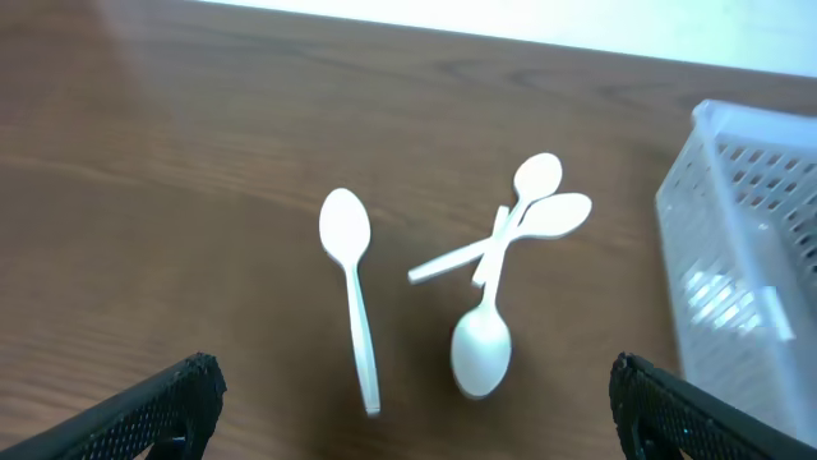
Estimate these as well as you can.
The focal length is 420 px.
How far ahead of the fingertips is the spoon seen at (345, 219), measured along the gripper's pointing direction? [cm] Leave out the unit.
=> 22.1
Which direction and how far sideways to align the fingertips with the spoon seen at (345, 219)? [cm]
=> 5.0 left
